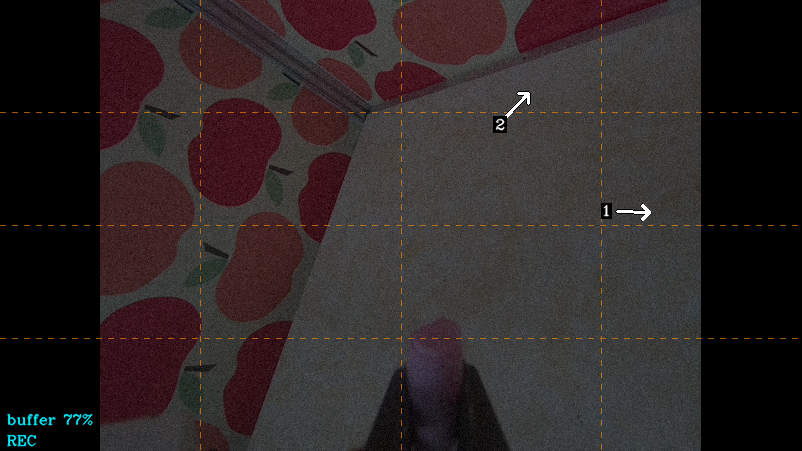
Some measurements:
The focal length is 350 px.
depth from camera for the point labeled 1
278 mm

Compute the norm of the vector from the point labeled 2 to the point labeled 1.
208 mm

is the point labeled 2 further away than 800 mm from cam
nope

